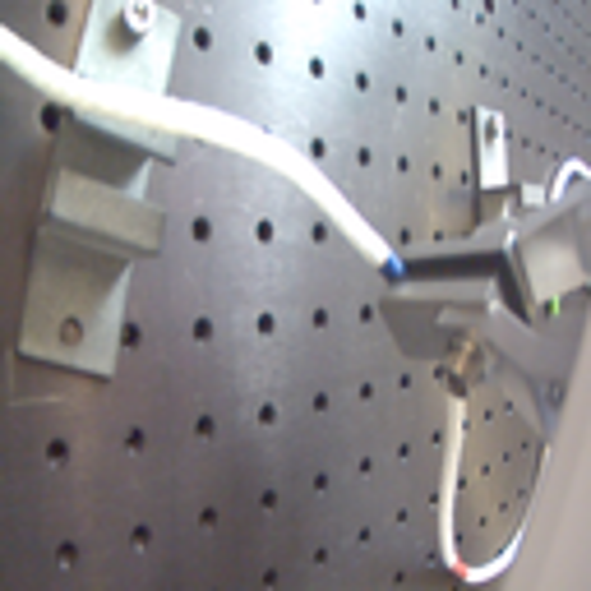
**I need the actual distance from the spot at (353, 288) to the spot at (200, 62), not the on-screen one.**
9 centimeters.

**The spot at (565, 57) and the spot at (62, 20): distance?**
37 centimeters.

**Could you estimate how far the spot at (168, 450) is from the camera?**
15 centimeters.

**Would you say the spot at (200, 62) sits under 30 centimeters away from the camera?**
Yep.

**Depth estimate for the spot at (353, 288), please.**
20 centimeters.

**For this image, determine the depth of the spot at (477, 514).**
26 centimeters.

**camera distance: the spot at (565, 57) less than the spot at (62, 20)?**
Nope.

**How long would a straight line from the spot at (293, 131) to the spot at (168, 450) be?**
10 centimeters.

